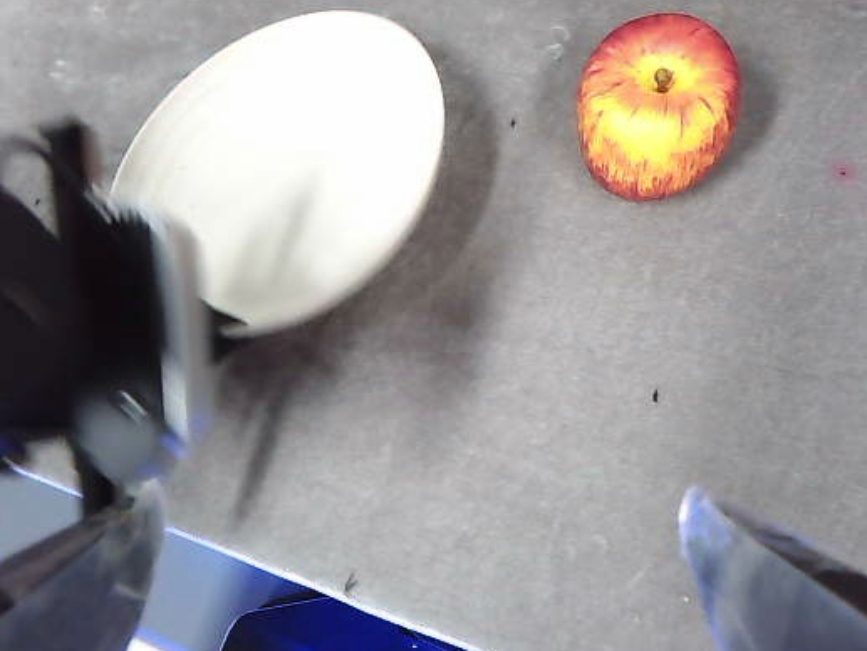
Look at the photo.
The gripper's remaining advance to be level with the plate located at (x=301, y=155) is 33 cm.
From the hand's current position, the apple is to the right.
In this image, the plate sits on the gripper's left.
Depth-wise, along the approach, the apple lies in front of the fingers by 21 cm.
